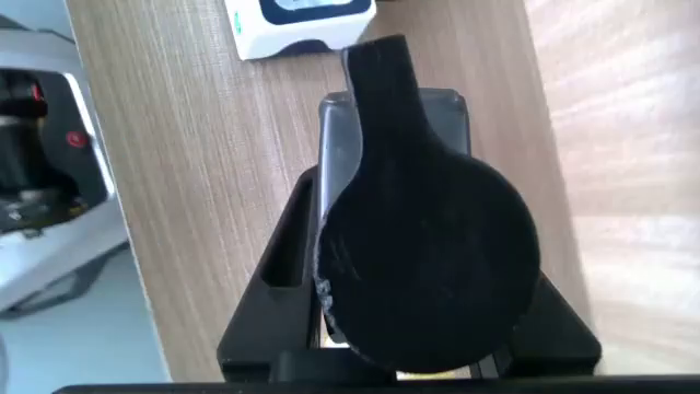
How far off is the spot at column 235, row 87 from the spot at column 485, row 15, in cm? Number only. 28.5
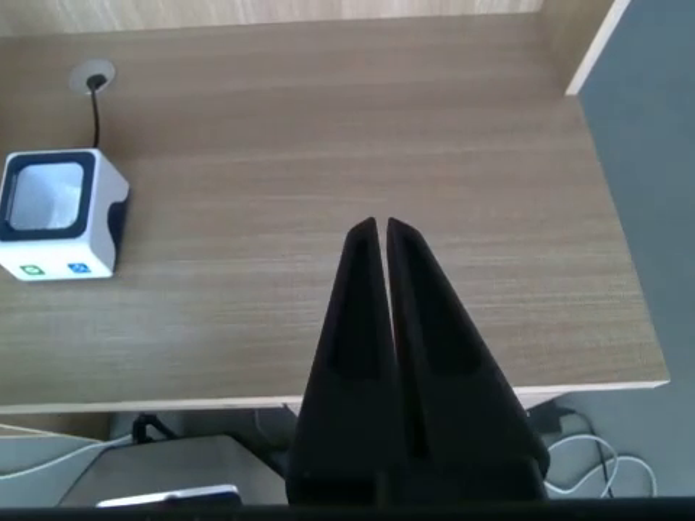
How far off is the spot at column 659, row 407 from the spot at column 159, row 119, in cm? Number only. 117.5
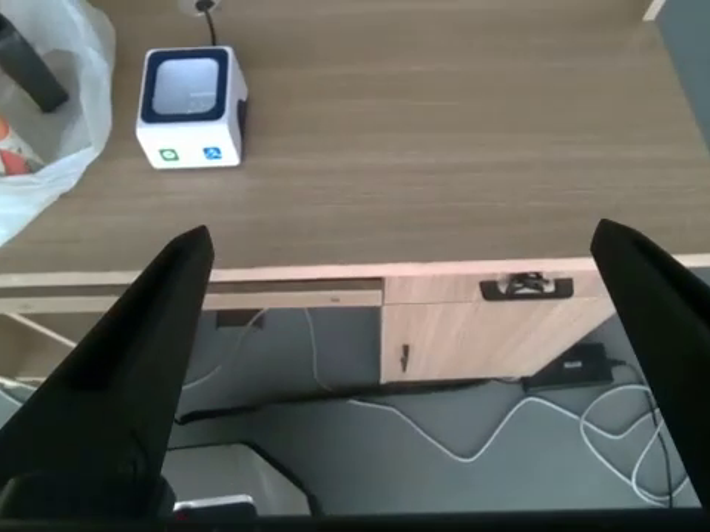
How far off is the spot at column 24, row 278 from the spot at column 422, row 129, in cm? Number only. 41.5
